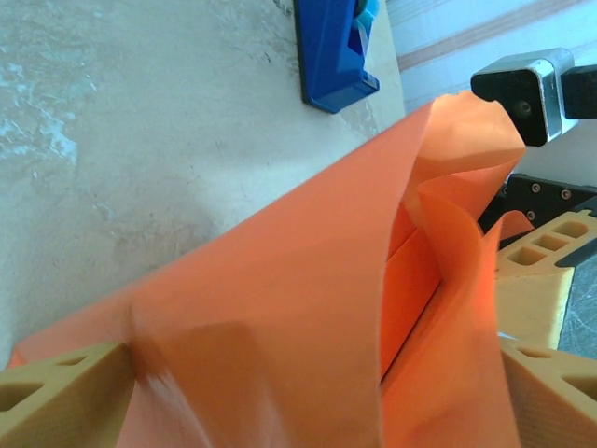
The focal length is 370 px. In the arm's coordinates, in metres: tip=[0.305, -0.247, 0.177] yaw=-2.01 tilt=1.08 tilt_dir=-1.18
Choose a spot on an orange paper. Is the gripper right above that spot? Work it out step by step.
Orange paper: at (259, 350)
Spot straight below the gripper: (58, 331)
Error right in the picture ≈ -0.022 m, after correcting for the viewing angle (in raw pixels, the point is right of the landing spot)
Error up in the picture ≈ 0.003 m
Picture right, in the arm's axes = (cos(yaw), sin(yaw)) = (cos(-2.01), sin(-2.01)) = (-0.425, -0.905)
Picture up, in the arm's axes = (-sin(yaw), cos(yaw)) = (0.905, -0.425)
Move = error right * picture right + error up * picture up = -0.022 * (-0.425, -0.905) + 0.003 * (0.905, -0.425) = (0.012, 0.019) m
New position = tip + move = (0.305, -0.247) + (0.012, 0.019) = (0.317, -0.228) m
Distance to move = sqrt(0.012^2 + 0.019^2) = 0.022 m
Lined up (within 0.02 m)? 0.022 >= 0.02, so no
